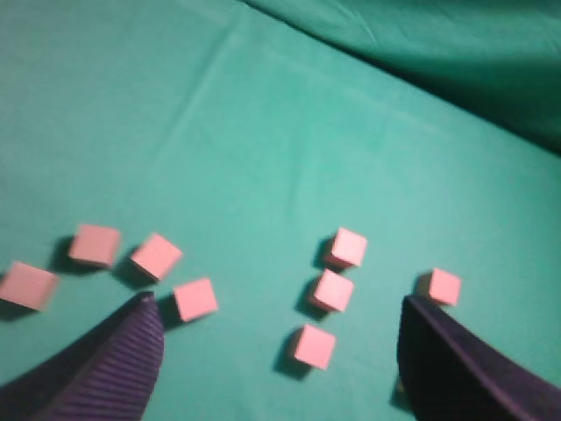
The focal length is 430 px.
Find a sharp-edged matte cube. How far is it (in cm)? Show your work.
Pixel: (331, 294)
Opposite edges: (324, 309), (341, 275)
Size in the image = √((341 − 324)² + (309 − 275)²) = 38 px
Actual size ≈ 3.4 cm
Depth = focal length × actual size / size in the image = 430 × 3.4 / 38 = 38.5 cm
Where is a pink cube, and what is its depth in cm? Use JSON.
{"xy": [28, 285], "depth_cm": 33.2}
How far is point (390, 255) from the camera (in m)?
0.449
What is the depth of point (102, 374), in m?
0.082
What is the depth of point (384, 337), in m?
0.419
